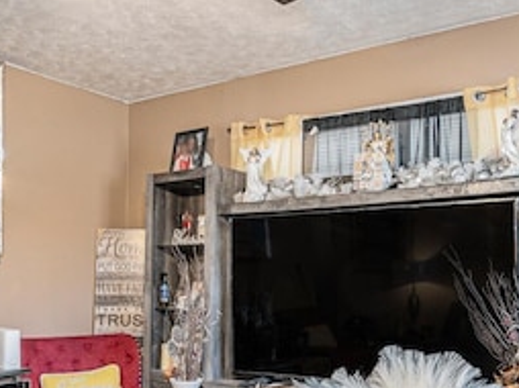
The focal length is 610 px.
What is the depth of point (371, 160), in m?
3.22
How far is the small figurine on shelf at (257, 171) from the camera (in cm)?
361.5
